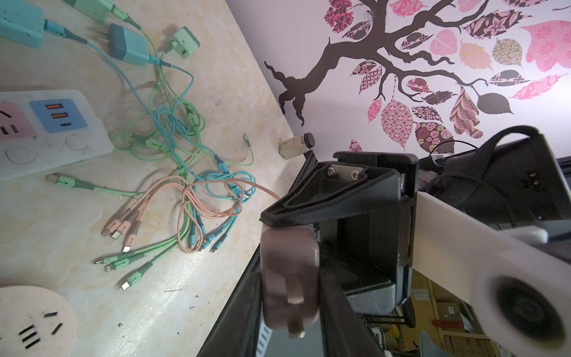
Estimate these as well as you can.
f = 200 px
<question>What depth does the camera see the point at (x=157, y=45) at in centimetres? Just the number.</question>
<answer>37.5</answer>
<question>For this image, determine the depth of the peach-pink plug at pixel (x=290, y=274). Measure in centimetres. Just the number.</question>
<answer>8.6</answer>
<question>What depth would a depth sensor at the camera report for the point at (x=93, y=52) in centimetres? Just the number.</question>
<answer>28.8</answer>
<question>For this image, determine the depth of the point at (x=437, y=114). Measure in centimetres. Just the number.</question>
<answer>64.3</answer>
